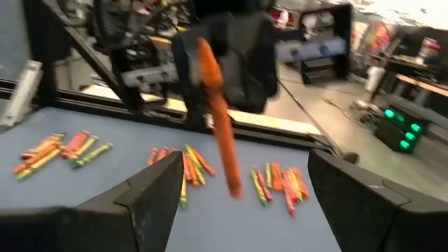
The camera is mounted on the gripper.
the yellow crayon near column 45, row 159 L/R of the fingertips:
left
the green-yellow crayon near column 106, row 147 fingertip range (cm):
41.3
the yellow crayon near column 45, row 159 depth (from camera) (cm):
38.1
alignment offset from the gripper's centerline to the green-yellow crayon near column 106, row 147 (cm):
23.9 to the left / 14.3 down
